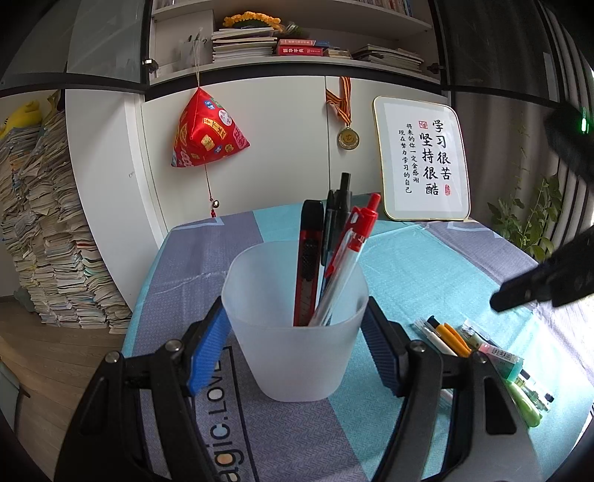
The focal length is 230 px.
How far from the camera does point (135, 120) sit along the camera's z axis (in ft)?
1.421

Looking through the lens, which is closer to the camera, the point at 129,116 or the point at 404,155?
the point at 404,155

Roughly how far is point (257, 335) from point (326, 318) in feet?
0.147

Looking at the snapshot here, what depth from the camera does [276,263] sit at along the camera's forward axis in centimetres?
14.4

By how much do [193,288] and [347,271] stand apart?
0.204 m

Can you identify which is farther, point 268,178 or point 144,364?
point 268,178

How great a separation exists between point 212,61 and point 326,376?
755 mm

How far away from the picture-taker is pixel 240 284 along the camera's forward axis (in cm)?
12.8

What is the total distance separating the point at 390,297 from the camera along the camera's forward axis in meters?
0.220

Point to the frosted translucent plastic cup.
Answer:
(295, 326)

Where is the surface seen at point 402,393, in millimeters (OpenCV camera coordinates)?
(36, 53, 60)

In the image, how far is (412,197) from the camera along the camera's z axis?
36.3 cm

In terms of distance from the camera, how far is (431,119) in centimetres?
34.3

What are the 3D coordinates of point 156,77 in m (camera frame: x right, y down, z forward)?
(-0.432, -0.503, 0.451)

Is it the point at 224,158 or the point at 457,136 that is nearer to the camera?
the point at 457,136

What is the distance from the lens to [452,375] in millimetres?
59

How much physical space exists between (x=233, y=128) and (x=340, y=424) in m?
0.566

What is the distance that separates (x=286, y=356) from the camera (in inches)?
3.70
